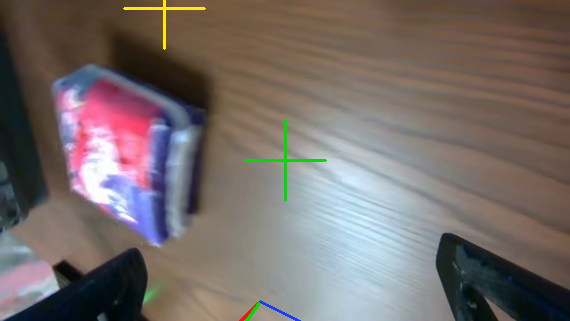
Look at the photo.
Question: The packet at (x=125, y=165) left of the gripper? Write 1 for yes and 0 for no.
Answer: 1

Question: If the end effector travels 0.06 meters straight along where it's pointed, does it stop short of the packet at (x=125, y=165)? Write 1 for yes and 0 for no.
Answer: 1

